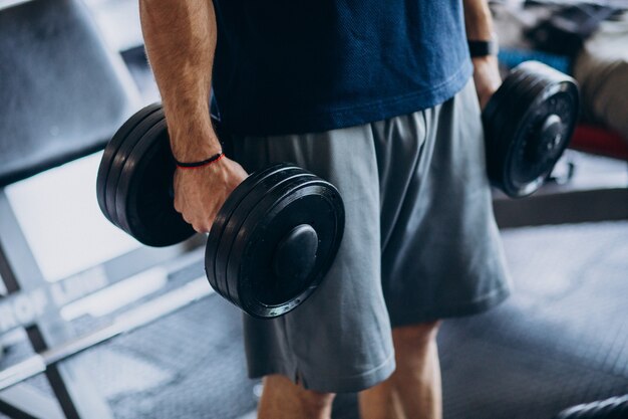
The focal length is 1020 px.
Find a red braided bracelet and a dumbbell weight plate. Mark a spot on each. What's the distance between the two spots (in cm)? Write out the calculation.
Red braided bracelet: pixel (200, 163), depth ≈ 133.2 cm
Dumbbell weight plate: pixel (271, 233), depth ≈ 133.0 cm
Gap across the image ≈ 13.0 cm
Depth gap = 133.2 - 133.0 = 0.2 cm
Straight-line distance = sqrt(gap across the image^2 + depth gap^2) = sqrt(13.0^2 + 0.2^2) = 13.0 cm
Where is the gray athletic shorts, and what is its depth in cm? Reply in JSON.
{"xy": [387, 241], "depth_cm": 154.0}
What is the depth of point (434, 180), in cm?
153.0
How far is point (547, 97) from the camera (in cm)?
161.1
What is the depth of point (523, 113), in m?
1.549
